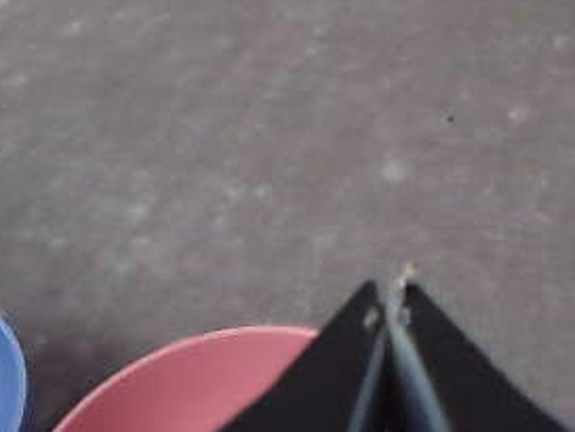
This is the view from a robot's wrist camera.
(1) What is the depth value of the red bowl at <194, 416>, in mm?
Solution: 379mm
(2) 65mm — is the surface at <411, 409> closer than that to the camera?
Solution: no
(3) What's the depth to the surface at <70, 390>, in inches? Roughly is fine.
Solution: 18in
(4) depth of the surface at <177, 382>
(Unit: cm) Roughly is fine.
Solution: 37cm
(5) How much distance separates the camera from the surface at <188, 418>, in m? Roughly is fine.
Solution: 0.38m
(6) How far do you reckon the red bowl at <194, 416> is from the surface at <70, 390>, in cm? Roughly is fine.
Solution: 10cm
